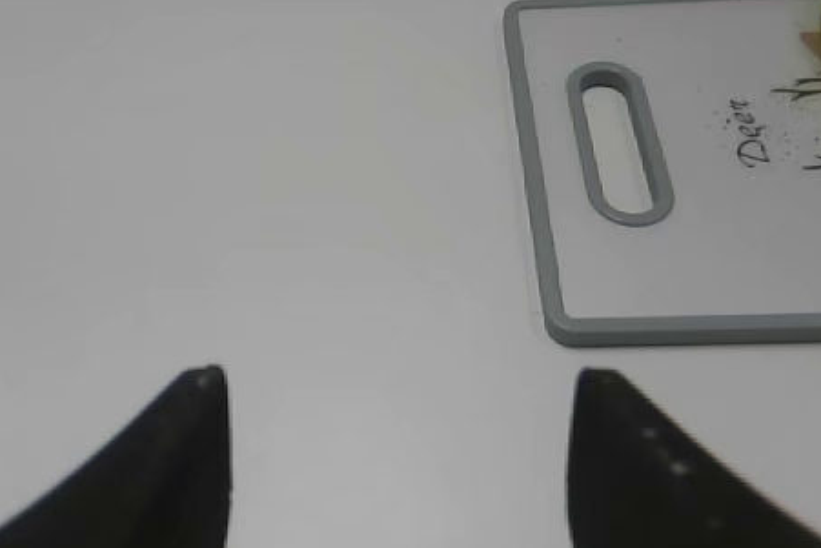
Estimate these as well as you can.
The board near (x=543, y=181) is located 0.329 meters from the end effector's fingertips.
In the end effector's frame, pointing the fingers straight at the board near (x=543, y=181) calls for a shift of 0.075 meters to the right and 0.073 meters down.
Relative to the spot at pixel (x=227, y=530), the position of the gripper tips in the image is higher.
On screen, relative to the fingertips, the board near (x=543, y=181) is higher.
